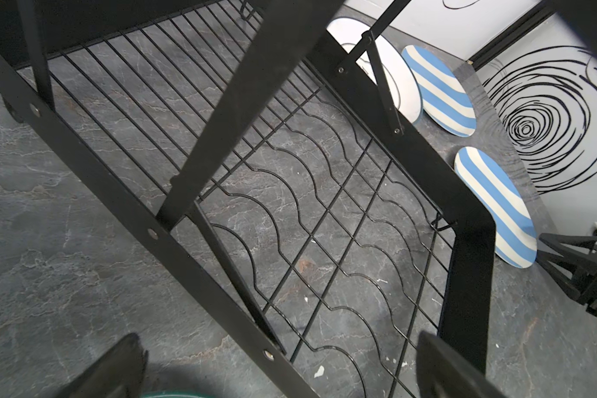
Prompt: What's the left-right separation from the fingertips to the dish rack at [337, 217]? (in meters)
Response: Right: 0.061 meters

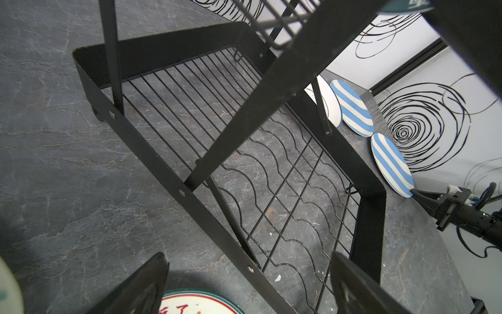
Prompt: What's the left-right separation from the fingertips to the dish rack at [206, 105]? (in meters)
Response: Left: 0.071 meters

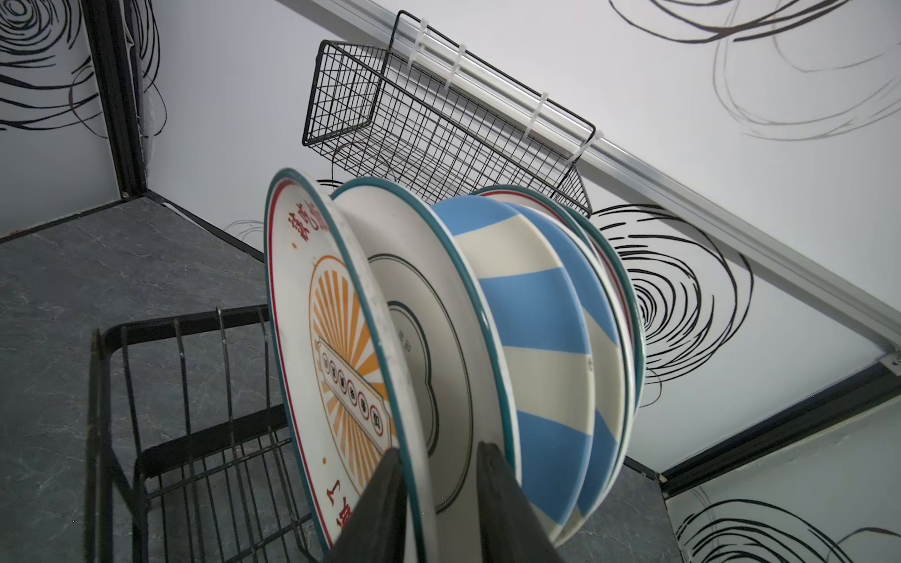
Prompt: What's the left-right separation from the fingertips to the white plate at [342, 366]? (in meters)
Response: Left: 0.055 meters

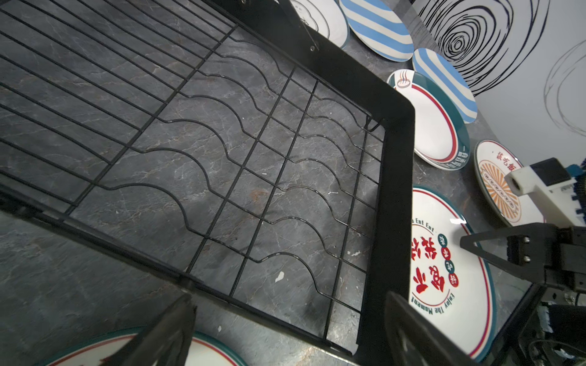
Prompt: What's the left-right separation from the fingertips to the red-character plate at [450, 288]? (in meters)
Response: Right: 0.219 meters

